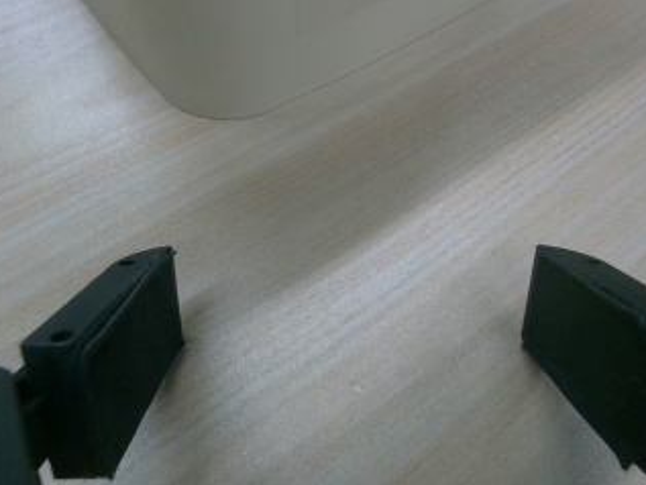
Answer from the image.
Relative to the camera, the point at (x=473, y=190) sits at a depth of thirteen centimetres.
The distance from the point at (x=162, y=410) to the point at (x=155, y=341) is three centimetres.
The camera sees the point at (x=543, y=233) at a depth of thirteen centimetres.
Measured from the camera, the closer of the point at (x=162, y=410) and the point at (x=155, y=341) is the point at (x=155, y=341).
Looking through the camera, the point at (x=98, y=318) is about seven centimetres away.
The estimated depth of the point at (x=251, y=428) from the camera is ten centimetres.
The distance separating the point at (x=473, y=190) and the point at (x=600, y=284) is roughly six centimetres.
